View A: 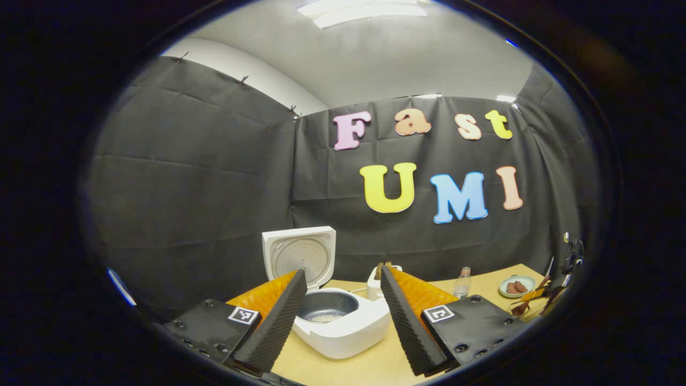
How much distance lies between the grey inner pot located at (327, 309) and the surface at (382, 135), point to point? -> 46.8 inches
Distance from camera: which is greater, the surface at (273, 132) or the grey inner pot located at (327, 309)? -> the surface at (273, 132)
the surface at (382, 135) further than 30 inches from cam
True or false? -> true
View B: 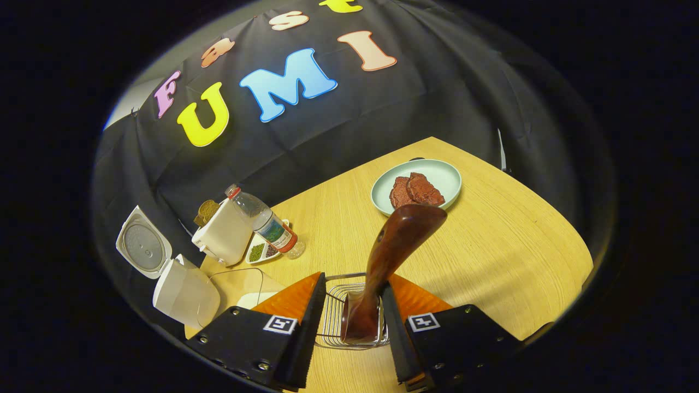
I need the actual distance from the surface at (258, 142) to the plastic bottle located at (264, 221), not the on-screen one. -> 20.5 inches
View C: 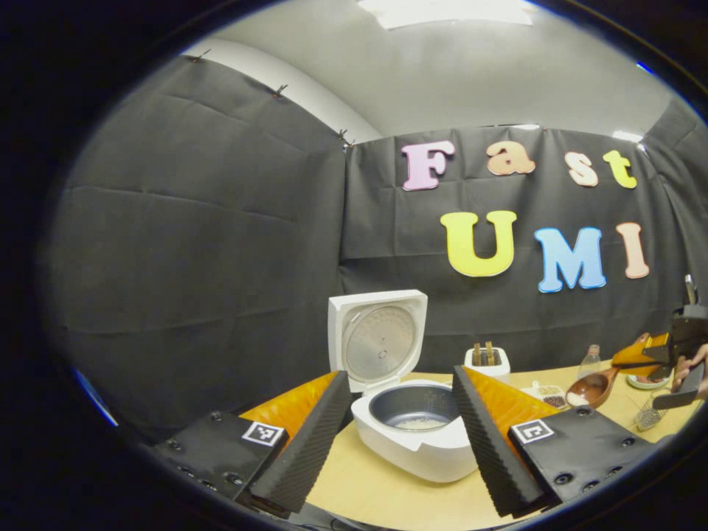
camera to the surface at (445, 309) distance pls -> 38.1 inches
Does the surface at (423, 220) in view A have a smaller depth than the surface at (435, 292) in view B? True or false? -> false
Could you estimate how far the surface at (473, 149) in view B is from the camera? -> 23.8 inches
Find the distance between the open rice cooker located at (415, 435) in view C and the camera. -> 13.0 inches
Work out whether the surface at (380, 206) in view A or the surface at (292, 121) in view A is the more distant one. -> the surface at (292, 121) in view A
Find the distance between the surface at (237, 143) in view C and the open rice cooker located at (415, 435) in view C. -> 46.9 inches
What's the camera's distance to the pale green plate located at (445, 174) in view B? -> 13.8 inches
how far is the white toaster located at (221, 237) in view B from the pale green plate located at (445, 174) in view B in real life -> 25.1 inches
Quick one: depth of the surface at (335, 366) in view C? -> 18.4 inches
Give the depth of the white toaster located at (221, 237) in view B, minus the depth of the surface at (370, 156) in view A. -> -27.2 inches
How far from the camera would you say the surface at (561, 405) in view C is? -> 13.6 inches
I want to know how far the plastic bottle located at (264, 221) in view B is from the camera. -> 12.3 inches
